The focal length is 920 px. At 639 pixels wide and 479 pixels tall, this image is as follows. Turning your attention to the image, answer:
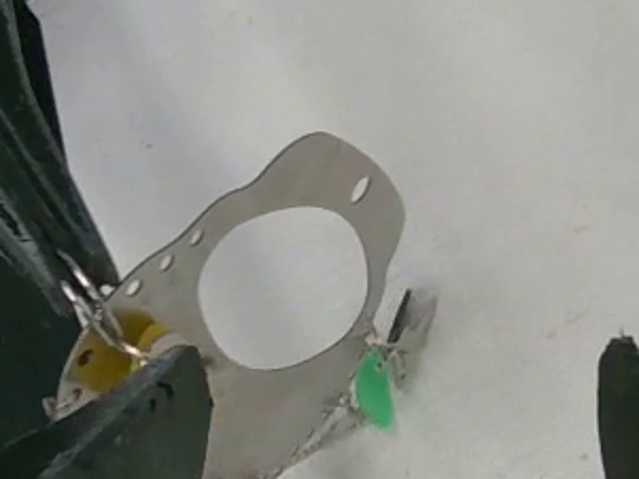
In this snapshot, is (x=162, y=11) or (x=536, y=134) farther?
(x=162, y=11)

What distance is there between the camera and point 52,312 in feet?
1.51

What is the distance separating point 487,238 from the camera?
1.379ft

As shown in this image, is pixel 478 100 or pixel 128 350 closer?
pixel 128 350

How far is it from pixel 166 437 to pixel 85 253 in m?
0.07

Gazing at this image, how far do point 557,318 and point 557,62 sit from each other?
13.2cm

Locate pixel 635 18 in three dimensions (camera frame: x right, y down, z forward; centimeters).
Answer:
(15.8, -11.0, 44.3)

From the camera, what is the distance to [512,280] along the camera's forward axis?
410mm

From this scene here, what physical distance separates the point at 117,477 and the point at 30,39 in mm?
141

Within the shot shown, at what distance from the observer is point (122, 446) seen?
0.11 meters

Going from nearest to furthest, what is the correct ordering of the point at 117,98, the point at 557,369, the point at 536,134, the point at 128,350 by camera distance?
the point at 128,350, the point at 557,369, the point at 536,134, the point at 117,98

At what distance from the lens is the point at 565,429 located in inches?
14.96

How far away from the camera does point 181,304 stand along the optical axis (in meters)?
0.20

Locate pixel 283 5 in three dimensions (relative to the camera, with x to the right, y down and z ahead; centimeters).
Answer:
(-1.8, -12.6, 49.7)

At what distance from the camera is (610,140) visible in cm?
42.3

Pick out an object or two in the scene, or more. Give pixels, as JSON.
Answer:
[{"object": "keyring", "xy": [262, 393]}]

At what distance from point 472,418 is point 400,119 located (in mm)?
153

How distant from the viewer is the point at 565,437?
379 mm
